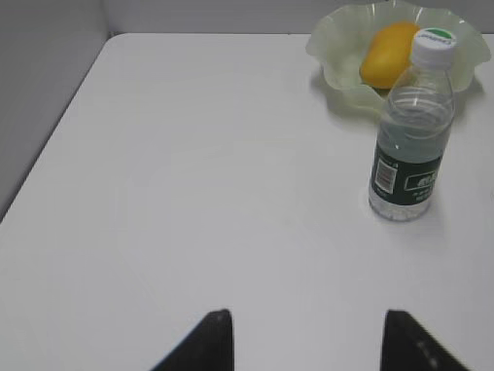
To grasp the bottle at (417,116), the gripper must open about 5.5cm.
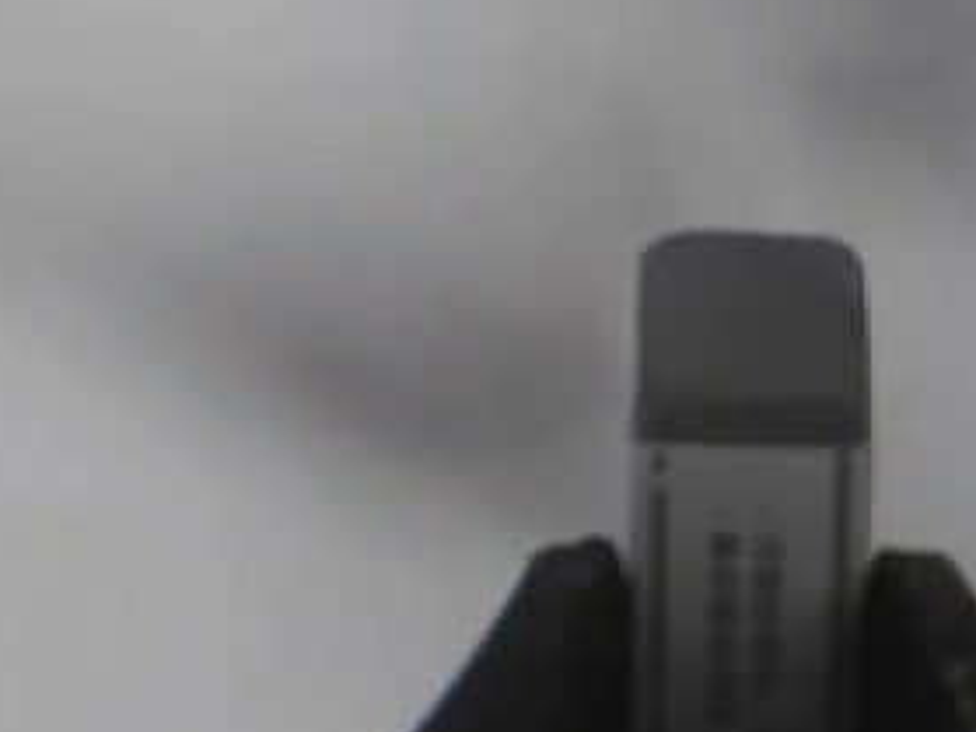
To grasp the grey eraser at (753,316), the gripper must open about 1.5cm.
